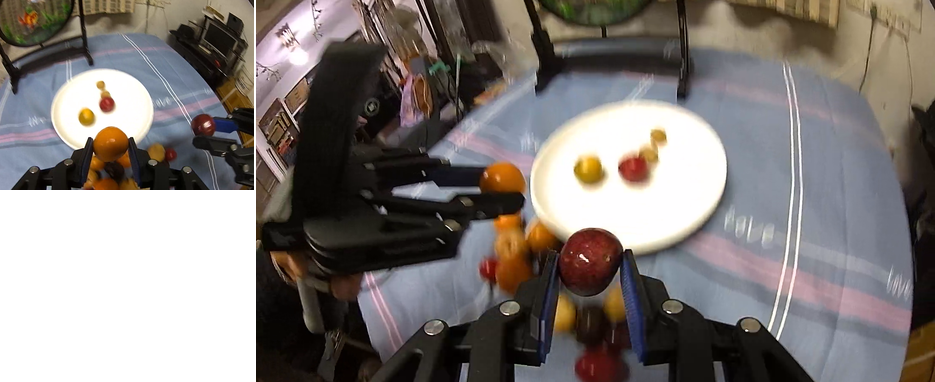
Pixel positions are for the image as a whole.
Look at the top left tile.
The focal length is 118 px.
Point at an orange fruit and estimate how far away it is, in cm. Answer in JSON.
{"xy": [111, 143], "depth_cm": 10.3}
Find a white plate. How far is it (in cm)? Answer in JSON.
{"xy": [129, 84], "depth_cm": 34.0}
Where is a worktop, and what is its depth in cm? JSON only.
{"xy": [177, 80], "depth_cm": 36.7}
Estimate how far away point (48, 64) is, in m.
0.444
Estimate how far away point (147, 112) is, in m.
0.280
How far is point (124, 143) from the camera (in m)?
0.109
